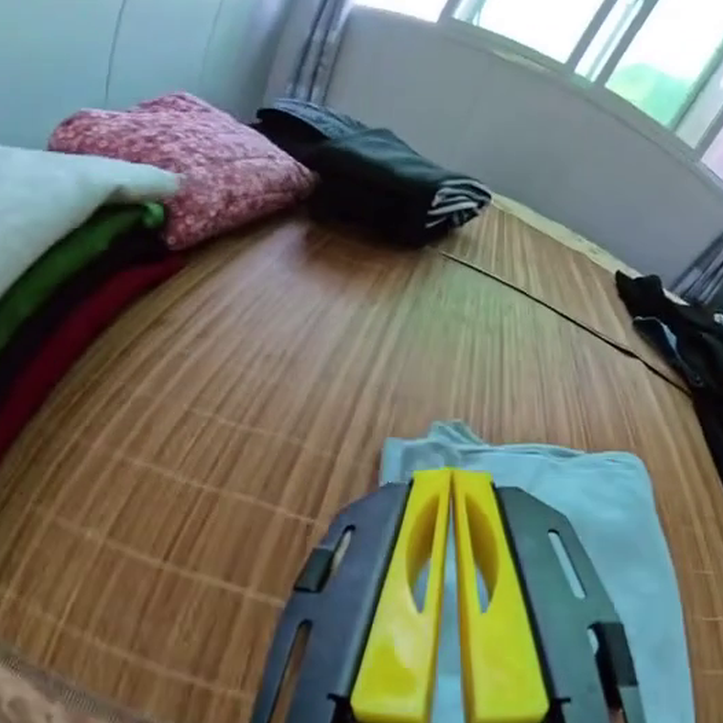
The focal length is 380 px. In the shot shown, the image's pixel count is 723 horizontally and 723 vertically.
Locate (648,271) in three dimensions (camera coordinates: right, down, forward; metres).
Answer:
(2.614, -1.059, 3.075)

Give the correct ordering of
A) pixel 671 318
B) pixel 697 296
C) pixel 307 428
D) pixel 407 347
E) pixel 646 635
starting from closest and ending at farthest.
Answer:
1. pixel 646 635
2. pixel 307 428
3. pixel 407 347
4. pixel 671 318
5. pixel 697 296

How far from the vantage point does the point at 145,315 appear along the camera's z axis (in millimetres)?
698

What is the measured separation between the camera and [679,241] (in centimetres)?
291.5

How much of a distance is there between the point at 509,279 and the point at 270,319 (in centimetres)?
81.3

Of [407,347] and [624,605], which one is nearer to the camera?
[624,605]

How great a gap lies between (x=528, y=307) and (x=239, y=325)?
816mm

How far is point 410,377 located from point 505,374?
0.235m

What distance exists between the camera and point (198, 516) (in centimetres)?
42.8

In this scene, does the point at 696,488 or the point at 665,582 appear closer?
the point at 665,582

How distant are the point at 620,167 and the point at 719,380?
2.690 metres

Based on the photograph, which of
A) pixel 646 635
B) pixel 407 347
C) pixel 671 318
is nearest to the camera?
pixel 646 635

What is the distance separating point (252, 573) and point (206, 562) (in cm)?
5.4

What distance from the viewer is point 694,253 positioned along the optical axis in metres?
2.915

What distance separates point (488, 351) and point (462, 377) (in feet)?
0.467

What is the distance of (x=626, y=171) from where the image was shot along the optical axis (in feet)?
9.237

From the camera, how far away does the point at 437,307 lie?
3.095ft

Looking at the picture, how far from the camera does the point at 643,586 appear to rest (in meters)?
0.361

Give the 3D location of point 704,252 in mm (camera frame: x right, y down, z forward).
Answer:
(3211, -1387, 2874)

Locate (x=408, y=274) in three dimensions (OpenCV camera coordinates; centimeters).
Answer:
(11.9, -23.5, 104.4)

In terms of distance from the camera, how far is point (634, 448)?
74.1 centimetres

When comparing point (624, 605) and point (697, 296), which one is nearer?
point (624, 605)

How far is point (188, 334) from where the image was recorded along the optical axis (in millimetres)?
677
